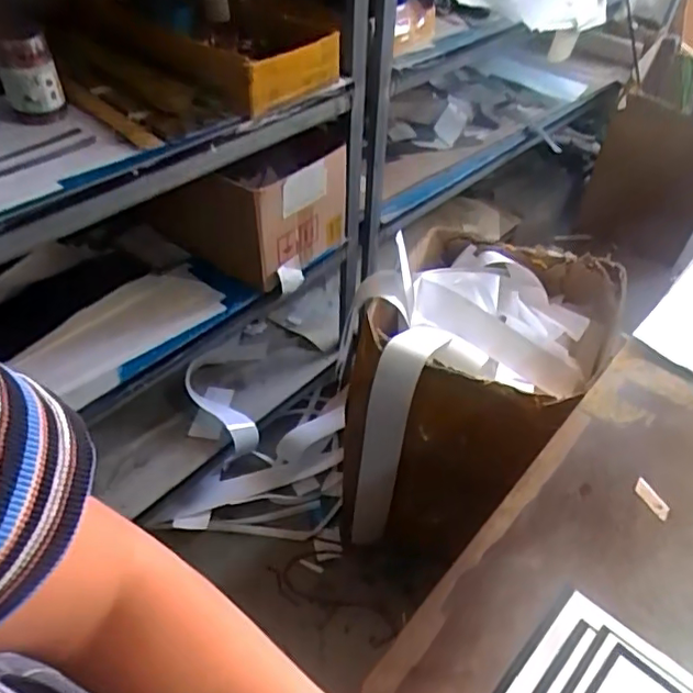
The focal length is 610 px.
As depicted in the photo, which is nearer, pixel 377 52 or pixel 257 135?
pixel 257 135

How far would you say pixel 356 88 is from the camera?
141.4 cm

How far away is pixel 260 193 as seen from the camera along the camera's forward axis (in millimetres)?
1246

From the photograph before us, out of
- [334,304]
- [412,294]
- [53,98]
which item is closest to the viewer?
[53,98]

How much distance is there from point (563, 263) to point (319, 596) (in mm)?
968

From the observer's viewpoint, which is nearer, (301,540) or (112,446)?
(301,540)

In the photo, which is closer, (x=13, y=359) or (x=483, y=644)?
(x=483, y=644)

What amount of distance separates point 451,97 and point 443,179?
0.505 meters

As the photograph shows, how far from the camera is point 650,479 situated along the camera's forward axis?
2.050 ft

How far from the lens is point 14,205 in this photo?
1.190m

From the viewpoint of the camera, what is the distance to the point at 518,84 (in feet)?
7.017

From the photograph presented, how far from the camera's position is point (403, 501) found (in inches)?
50.70

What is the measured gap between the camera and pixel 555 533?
1.896 feet

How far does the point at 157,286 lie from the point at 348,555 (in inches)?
28.17

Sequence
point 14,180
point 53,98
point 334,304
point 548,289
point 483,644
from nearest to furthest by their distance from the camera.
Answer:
point 483,644 < point 53,98 < point 14,180 < point 548,289 < point 334,304

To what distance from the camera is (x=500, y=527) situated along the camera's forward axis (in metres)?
0.579

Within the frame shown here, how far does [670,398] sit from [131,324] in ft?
3.664

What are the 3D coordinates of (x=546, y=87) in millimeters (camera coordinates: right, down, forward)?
(700, -892, 2154)

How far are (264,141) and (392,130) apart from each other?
865mm

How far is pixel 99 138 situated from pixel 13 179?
21.9cm

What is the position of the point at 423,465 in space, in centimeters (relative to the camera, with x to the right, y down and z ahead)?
(16.1, 24.7, 124.1)

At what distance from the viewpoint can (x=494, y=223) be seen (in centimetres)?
247.5

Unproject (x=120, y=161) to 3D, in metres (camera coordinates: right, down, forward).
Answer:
(-0.350, -0.286, 1.048)
